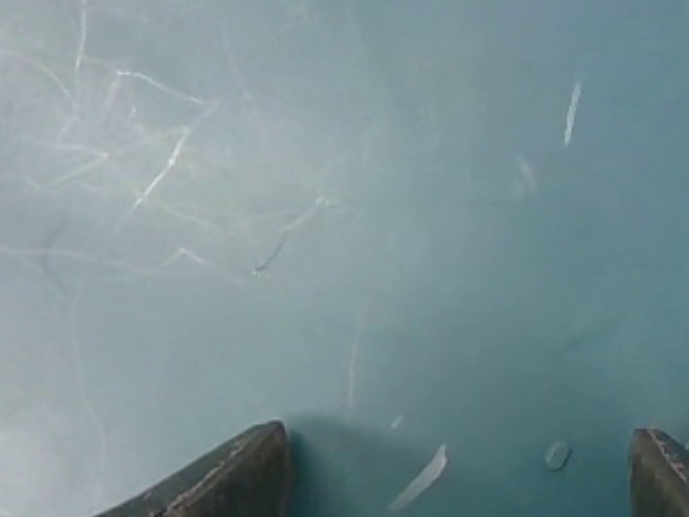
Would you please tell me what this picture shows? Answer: The picture shows a close view of a mostly bare, scuffed blue-green surface, with the tips of two dark gripper fingers at the bottom edge.
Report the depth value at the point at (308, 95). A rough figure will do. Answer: 0.16 m
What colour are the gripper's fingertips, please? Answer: The fingertips are dark brown.
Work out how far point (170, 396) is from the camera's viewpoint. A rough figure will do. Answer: 0.16 m
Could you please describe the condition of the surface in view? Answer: It is a smooth, slightly shiny surface with creases, scratches and pale marks.
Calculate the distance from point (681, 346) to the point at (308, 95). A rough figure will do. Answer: 0.08 m
